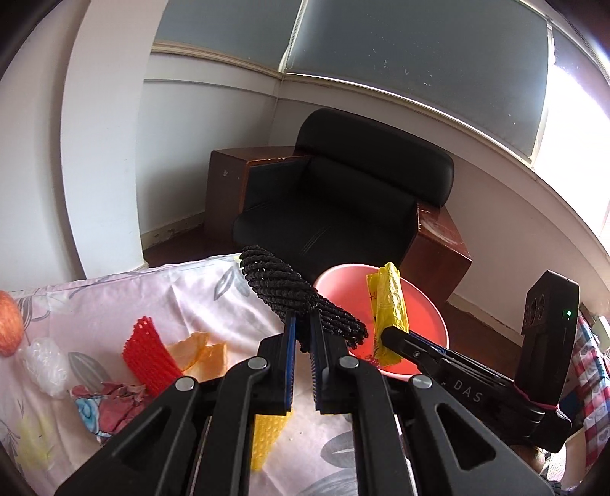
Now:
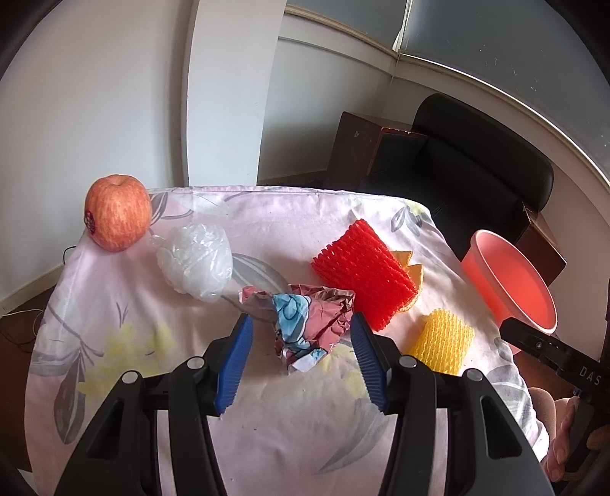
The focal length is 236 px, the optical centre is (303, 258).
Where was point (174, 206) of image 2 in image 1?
[37, 309]
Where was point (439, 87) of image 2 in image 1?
[325, 102]
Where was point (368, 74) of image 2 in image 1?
[250, 100]
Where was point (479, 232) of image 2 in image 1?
[330, 270]
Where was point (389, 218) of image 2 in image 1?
[212, 284]
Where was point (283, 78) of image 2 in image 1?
[159, 122]
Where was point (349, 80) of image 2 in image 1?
[229, 111]
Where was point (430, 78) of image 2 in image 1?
[317, 93]
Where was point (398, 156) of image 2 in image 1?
[275, 185]
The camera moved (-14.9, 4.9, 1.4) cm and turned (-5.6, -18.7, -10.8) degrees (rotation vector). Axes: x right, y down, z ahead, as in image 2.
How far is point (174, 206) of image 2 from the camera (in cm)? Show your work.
Match in image 1: (37, 309)
Lens distortion: too large to triangulate
Depth ≈ 25.4 cm
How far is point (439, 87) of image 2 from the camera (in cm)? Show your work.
Match in image 1: (325, 102)
Lens distortion: too large to triangulate
Depth ≈ 91.3 cm
